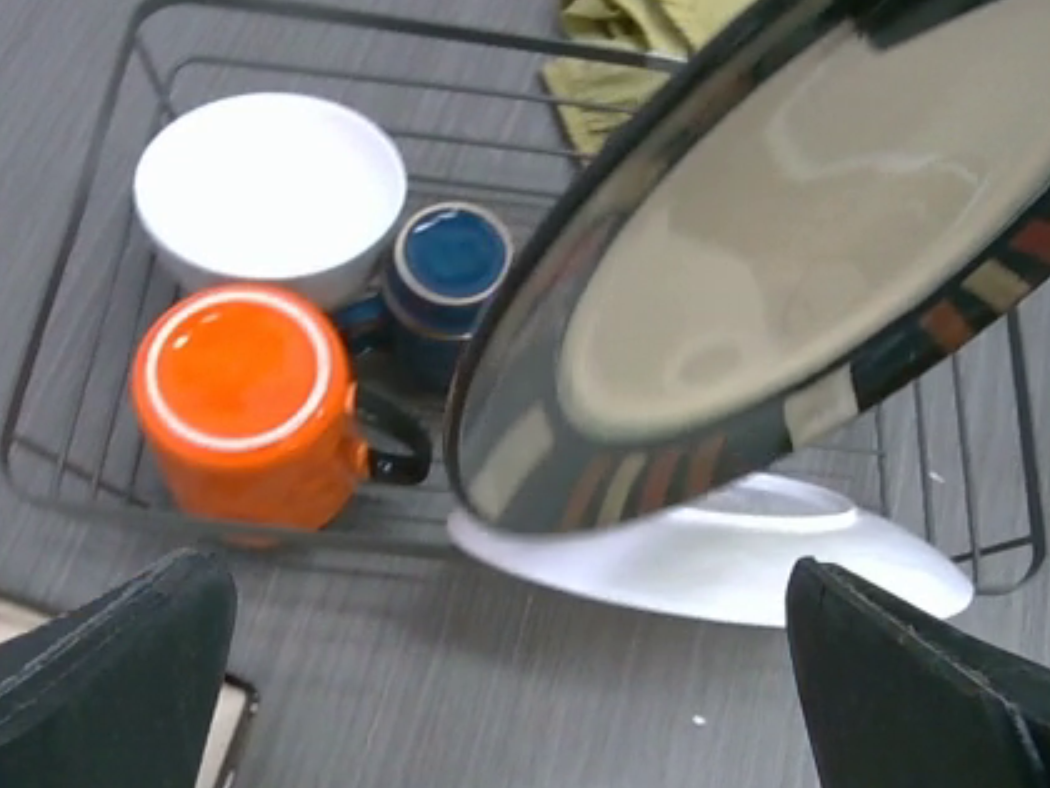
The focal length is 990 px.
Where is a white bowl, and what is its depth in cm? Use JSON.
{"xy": [263, 188], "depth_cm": 43.1}
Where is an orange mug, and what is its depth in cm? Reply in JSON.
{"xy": [253, 409], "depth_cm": 37.1}
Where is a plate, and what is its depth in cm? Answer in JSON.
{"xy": [836, 196], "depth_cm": 22.5}
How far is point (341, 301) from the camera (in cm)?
43.5
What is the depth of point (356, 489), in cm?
47.9
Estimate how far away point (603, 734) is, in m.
0.448
